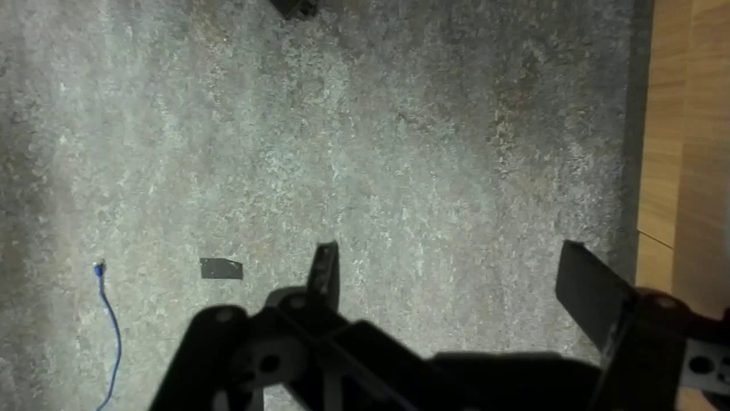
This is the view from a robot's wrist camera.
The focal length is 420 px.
> In this picture, how far from the camera is pixel x=629, y=277?
A: 86.0 cm
B: 25.2 cm
C: 46.6 cm
D: 13.7 cm
A: 86.0 cm
> In this picture, how far from the camera is pixel x=171, y=94?
A: 160.1 cm
B: 51.5 cm
C: 90.8 cm
C: 90.8 cm
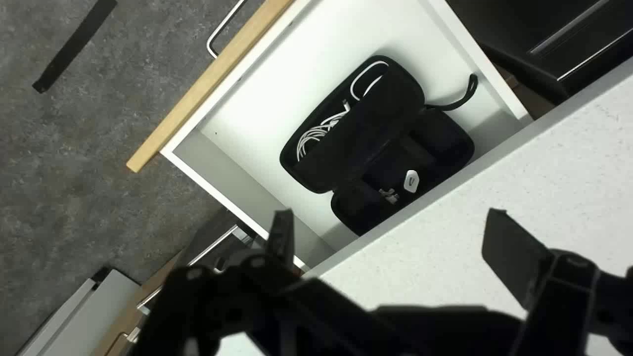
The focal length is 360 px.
> In this picture, how far from the camera is pixel x=15, y=283?
A: 189.0 cm
B: 96.5 cm
A: 189.0 cm
> In this picture, how far from the camera is pixel x=133, y=32?
A: 123.4 cm
B: 244.6 cm
A: 123.4 cm
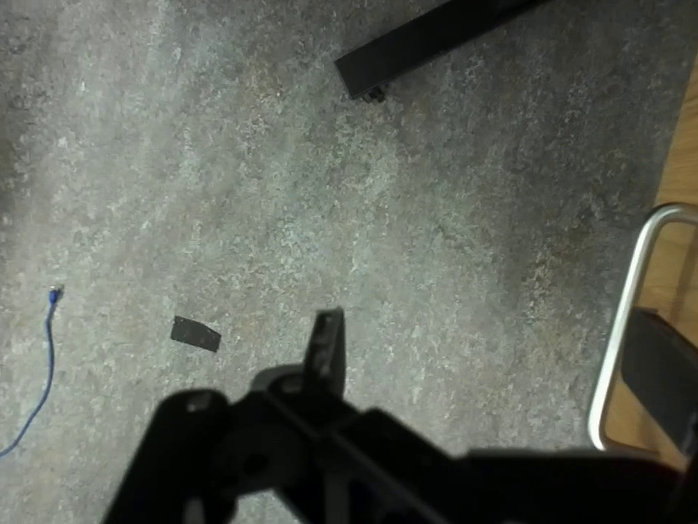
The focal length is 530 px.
> In this picture, how far from the camera is pixel x=486, y=324?
A: 69.0 cm
B: 100.2 cm
C: 32.7 cm
D: 47.5 cm
B: 100.2 cm
> In this picture, how far from the camera is pixel x=105, y=367?
A: 30.8 cm
B: 59.2 cm
C: 113.7 cm
D: 16.0 cm
C: 113.7 cm
